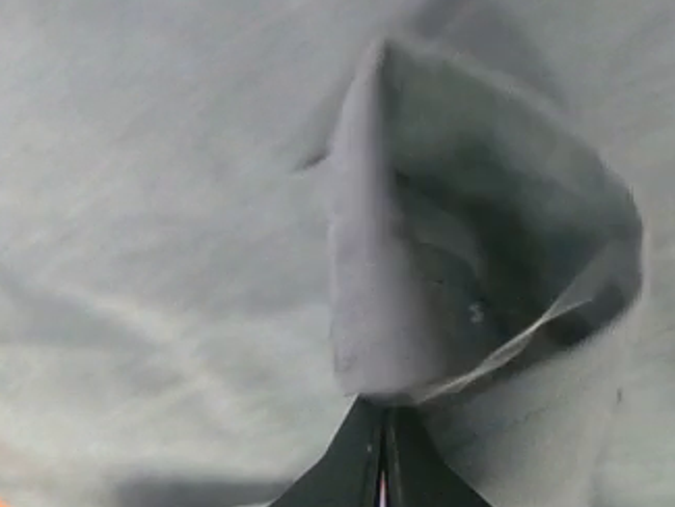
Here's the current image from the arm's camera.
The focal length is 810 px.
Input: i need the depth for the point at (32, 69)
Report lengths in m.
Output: I'd say 0.204 m.
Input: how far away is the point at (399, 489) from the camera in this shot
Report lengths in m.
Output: Roughly 0.094 m from the viewpoint.
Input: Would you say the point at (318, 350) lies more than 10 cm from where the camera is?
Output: yes
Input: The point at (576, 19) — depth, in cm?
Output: It's roughly 14.8 cm from the lens.
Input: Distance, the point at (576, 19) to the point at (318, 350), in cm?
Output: Around 10.4 cm, point to point.
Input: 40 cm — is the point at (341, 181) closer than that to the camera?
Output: yes
